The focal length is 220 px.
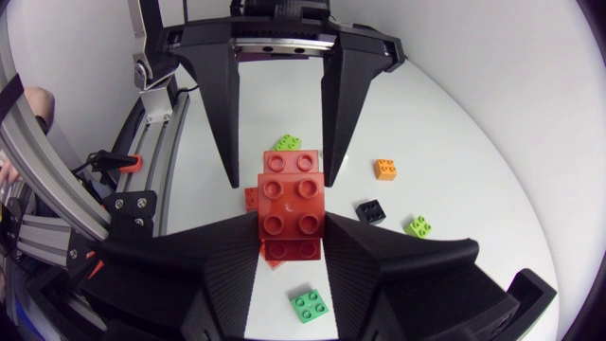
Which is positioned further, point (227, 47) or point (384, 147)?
point (384, 147)

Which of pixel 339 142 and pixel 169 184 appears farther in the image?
pixel 169 184

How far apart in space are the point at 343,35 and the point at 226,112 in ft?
0.252

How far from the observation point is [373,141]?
1.334 ft

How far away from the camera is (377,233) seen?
0.212 feet

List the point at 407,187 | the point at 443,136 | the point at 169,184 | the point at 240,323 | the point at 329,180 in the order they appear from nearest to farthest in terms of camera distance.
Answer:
the point at 240,323 → the point at 329,180 → the point at 169,184 → the point at 407,187 → the point at 443,136

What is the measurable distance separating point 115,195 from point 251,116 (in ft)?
0.958

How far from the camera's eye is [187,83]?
0.499 m

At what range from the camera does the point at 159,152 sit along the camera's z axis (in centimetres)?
28.7

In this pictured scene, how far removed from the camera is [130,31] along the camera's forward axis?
1.260m

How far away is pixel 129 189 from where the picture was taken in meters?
0.235

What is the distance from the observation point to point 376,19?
3.274 ft

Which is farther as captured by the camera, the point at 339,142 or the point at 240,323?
the point at 339,142

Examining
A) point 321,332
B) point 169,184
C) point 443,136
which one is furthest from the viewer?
point 443,136

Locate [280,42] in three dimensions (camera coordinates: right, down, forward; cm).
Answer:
(-0.8, -7.0, 11.5)

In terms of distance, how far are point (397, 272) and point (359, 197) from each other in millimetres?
290

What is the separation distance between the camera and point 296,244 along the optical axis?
0.108 meters

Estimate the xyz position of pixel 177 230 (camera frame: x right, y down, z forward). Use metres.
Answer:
(-0.159, 0.097, 0.250)

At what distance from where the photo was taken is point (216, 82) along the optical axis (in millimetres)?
97

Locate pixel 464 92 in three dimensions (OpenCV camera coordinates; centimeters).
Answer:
(63.0, -24.9, 58.9)

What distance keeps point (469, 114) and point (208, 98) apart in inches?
33.51

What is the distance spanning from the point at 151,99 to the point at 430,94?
2.613 ft

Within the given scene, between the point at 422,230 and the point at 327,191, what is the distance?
0.516 ft
